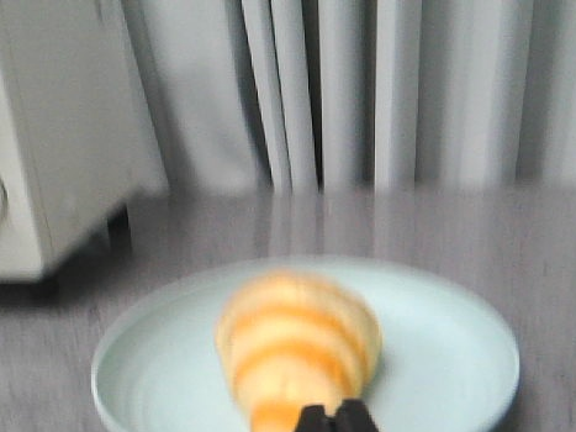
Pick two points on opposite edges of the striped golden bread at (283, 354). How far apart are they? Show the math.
Actual span ≈ 7.8 cm
Endpoints: (233, 395), (356, 295)
Span in pixels = √((356 − 233)² + (395 − 295)²) = 159 px
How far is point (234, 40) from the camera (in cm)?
60.9
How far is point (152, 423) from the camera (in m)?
0.276
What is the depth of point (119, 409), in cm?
27.4
